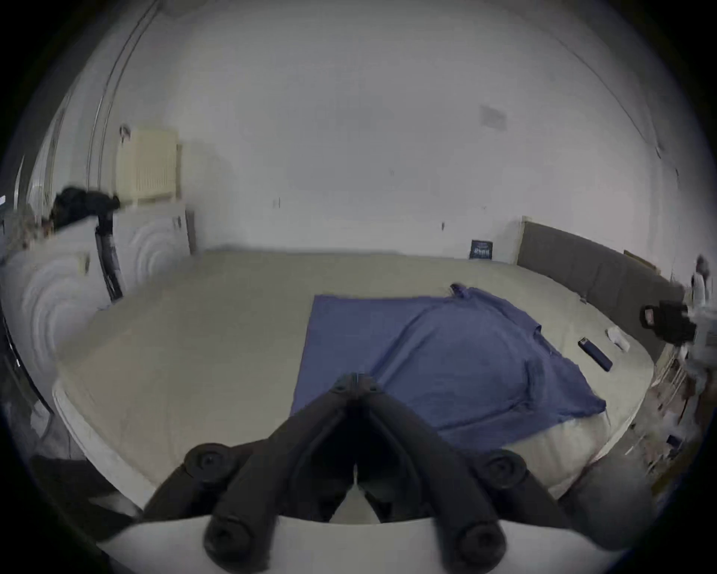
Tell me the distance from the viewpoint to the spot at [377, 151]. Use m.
1.017 meters
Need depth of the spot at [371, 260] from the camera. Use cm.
99.0 centimeters
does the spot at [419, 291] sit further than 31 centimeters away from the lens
Yep
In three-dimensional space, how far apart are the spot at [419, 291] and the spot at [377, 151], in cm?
83.7 centimeters
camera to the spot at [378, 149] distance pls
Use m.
1.011 meters
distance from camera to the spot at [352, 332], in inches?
18.0 inches
